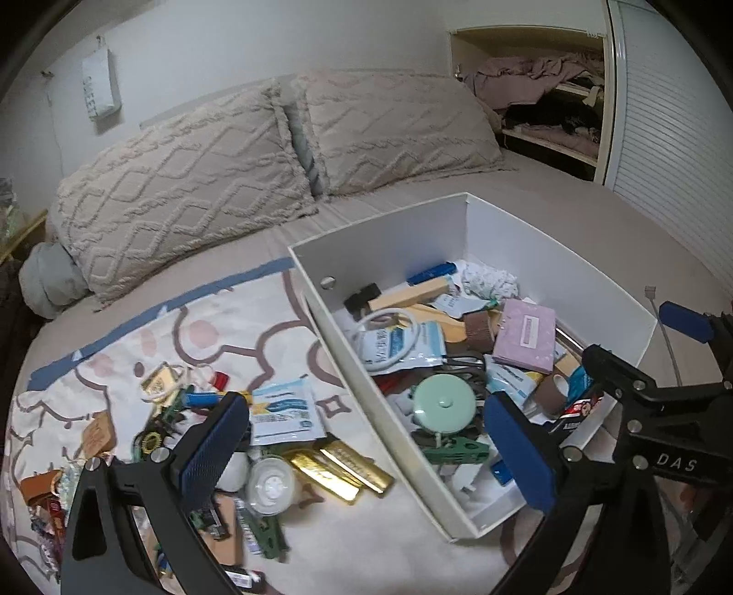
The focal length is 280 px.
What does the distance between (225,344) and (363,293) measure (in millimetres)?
192

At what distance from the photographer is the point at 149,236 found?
0.492m

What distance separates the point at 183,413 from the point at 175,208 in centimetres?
50.5

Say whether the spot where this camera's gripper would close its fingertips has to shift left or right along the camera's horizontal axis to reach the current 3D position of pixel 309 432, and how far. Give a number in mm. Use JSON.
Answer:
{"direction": "left", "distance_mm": 48}

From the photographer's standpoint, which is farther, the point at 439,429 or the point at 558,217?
the point at 558,217

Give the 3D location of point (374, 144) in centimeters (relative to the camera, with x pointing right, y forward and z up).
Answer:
(2.7, 63.6, 44.2)

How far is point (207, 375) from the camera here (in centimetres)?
30.7

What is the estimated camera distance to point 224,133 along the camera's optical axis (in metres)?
0.493

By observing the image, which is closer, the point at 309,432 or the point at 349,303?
the point at 309,432

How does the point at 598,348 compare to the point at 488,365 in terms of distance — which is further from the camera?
the point at 488,365

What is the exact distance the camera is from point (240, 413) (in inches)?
4.03

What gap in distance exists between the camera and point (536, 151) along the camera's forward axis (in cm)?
85.0

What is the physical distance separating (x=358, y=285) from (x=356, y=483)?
0.241m

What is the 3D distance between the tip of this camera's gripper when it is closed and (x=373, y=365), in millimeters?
130

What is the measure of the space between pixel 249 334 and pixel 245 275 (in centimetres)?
11.4

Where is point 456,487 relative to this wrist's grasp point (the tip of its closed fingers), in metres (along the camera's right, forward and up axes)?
(0.067, 0.037, -0.090)

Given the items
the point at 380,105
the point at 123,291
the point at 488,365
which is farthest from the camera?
the point at 380,105

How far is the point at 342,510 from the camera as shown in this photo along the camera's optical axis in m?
0.198

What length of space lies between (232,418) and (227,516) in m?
0.179

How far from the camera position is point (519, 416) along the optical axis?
86 millimetres

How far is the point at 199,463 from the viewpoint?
0.225ft

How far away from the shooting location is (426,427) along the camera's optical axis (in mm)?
188

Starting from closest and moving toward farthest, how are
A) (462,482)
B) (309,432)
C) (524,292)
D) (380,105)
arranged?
1. (462,482)
2. (309,432)
3. (524,292)
4. (380,105)

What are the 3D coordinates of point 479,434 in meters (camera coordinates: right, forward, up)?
(0.092, 0.196, -0.095)

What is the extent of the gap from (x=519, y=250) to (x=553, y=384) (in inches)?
6.88

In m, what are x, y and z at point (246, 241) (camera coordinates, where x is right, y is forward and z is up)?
(-0.272, 0.596, 0.169)

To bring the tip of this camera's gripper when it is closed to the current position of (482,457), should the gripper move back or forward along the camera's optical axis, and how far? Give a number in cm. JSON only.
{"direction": "forward", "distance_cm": 4.2}
